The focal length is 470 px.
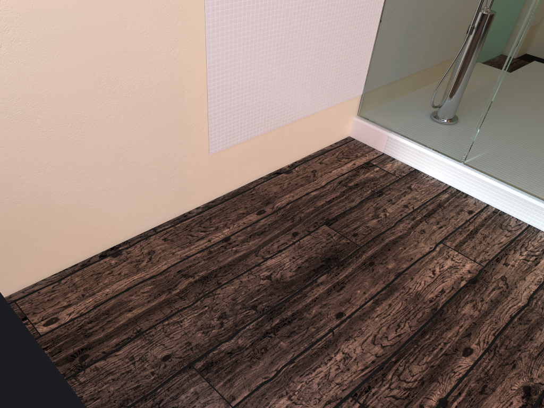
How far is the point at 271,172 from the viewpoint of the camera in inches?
95.7

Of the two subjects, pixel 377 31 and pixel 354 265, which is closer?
pixel 354 265

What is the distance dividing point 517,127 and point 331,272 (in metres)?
1.07

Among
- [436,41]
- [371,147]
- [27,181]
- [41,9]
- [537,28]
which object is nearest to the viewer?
[41,9]

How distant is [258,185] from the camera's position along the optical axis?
2.34m

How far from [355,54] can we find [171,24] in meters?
1.12

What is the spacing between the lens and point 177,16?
155 centimetres

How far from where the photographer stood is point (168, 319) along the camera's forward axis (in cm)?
168

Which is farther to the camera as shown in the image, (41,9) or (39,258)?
(39,258)

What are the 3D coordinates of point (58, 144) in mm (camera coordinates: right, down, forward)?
(-680, -250, 1500)

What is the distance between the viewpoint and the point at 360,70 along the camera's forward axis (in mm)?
2477

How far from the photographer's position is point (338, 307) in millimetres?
1773

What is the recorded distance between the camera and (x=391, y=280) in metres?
1.89

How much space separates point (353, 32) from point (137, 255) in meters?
1.44

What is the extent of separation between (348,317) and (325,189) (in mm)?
799

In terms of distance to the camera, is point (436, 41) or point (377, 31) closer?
point (436, 41)

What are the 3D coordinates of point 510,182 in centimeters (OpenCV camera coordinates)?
(113, -19, 223)

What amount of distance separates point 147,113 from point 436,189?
4.91 feet

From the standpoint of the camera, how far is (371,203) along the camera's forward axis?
89.8 inches

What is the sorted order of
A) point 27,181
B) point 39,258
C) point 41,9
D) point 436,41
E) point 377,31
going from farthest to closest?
point 377,31 → point 436,41 → point 39,258 → point 27,181 → point 41,9

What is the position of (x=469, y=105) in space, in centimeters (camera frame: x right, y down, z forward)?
(92, -55, 220)

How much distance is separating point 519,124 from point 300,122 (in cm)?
99

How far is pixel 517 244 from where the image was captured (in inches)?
83.4
